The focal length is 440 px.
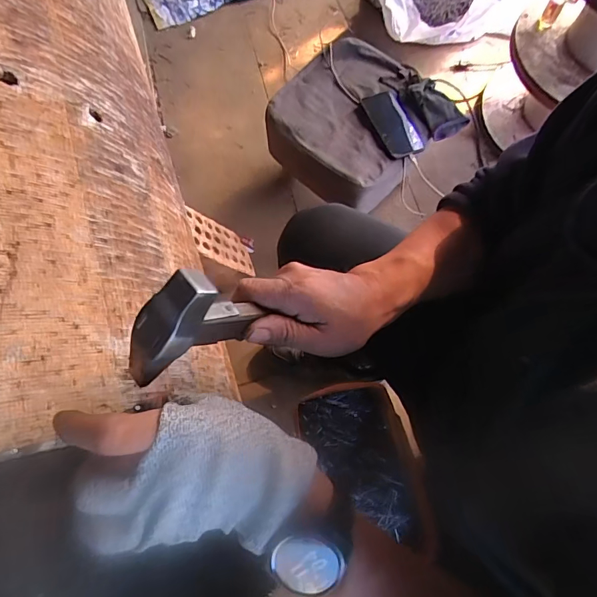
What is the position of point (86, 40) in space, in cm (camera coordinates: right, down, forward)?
(-24.4, -29.7, 50.4)

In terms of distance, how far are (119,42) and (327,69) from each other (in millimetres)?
472

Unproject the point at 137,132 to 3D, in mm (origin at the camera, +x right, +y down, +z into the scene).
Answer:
(-191, -196, 518)

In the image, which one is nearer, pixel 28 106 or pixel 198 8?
pixel 28 106

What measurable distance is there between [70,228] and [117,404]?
15.4 cm

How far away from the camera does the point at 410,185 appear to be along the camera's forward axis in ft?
3.511

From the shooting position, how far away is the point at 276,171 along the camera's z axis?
1.092 m

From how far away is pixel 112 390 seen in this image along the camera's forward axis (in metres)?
0.324

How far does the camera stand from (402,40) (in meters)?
1.200

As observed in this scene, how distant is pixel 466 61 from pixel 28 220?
49.36 inches

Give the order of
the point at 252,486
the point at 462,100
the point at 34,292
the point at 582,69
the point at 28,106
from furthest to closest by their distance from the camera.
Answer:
the point at 462,100 → the point at 582,69 → the point at 28,106 → the point at 34,292 → the point at 252,486

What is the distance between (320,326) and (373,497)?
0.805 feet

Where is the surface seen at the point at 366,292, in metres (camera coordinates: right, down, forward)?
(0.057, -0.005, 0.368)

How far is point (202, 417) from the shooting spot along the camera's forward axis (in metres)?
0.262

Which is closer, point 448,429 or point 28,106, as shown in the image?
point 28,106

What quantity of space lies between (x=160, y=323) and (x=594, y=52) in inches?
43.99

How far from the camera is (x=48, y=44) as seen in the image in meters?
0.443

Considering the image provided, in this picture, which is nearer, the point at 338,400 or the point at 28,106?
the point at 28,106

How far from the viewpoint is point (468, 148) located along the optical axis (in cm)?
109.6

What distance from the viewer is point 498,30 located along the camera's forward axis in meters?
1.261

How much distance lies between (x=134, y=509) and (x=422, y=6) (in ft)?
4.871

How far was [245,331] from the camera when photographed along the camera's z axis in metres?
0.310

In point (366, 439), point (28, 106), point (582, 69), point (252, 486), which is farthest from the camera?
point (582, 69)
